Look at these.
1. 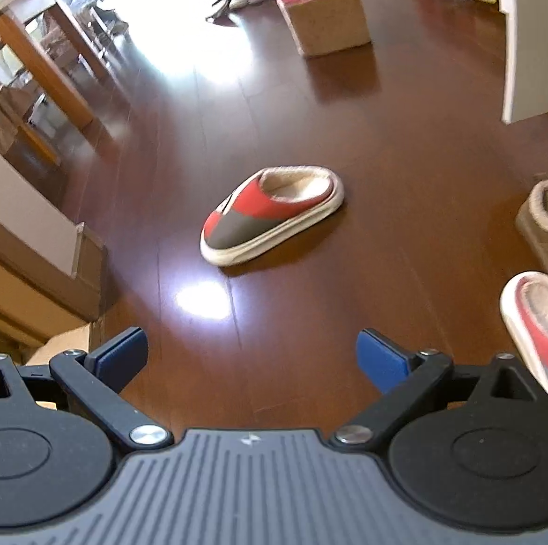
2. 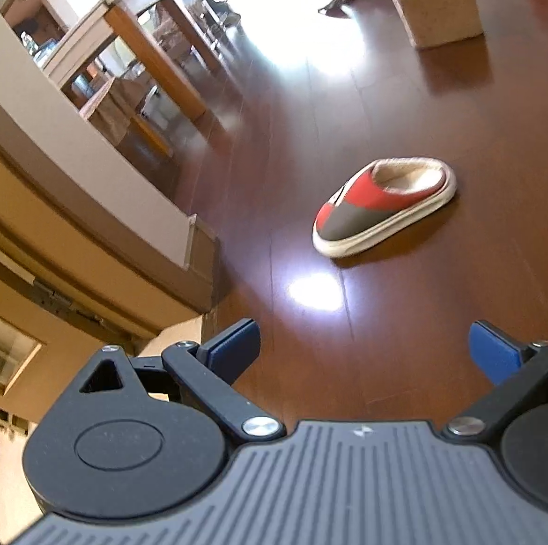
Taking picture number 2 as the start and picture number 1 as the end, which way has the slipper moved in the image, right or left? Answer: left
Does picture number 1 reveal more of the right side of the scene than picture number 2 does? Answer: yes
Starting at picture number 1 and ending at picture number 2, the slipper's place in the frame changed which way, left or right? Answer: right
